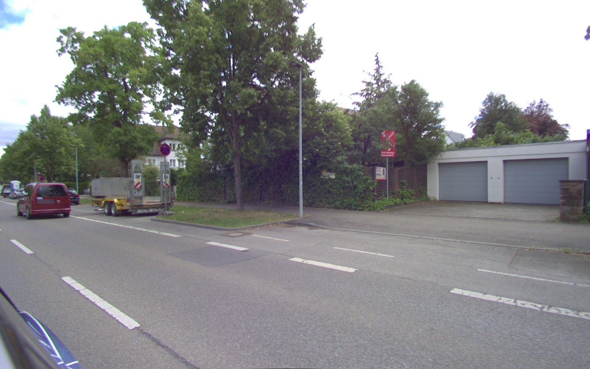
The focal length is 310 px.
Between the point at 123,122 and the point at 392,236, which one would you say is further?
the point at 123,122

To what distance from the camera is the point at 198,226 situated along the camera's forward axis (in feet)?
36.4

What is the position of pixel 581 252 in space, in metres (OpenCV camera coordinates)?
(5.92, 1.37, 6.24)

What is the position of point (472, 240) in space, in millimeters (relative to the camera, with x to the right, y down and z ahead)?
(4541, 1391, 7658)

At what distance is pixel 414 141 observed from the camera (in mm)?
15611

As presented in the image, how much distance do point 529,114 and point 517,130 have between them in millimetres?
7167

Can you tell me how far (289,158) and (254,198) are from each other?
3.95m

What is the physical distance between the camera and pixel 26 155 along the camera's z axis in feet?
127

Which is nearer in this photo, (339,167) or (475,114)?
(339,167)

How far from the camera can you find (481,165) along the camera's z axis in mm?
15330

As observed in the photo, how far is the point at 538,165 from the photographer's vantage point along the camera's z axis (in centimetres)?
1373

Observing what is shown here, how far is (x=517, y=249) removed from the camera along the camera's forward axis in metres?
6.78

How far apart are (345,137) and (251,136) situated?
4950 mm

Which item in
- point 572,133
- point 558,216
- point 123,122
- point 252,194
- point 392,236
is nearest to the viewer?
point 392,236

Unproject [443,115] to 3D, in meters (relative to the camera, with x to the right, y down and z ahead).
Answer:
(7.13, -3.10, 14.32)

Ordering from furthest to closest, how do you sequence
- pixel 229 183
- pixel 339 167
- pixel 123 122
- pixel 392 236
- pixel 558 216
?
pixel 123 122
pixel 229 183
pixel 339 167
pixel 558 216
pixel 392 236

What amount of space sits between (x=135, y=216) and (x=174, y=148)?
3803cm

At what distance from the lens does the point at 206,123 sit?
13976 mm

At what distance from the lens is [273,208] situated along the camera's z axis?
652 inches

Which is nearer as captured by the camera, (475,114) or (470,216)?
(470,216)

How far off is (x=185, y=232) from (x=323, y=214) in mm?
5762

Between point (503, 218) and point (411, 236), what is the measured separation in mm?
4023

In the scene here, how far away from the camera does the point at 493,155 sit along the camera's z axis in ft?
48.2
